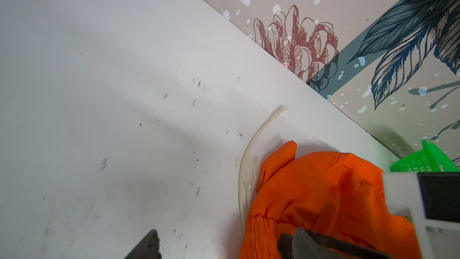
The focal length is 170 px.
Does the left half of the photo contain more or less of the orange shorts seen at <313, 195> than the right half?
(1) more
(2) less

2

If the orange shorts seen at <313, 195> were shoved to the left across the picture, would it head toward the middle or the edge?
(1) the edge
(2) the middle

2

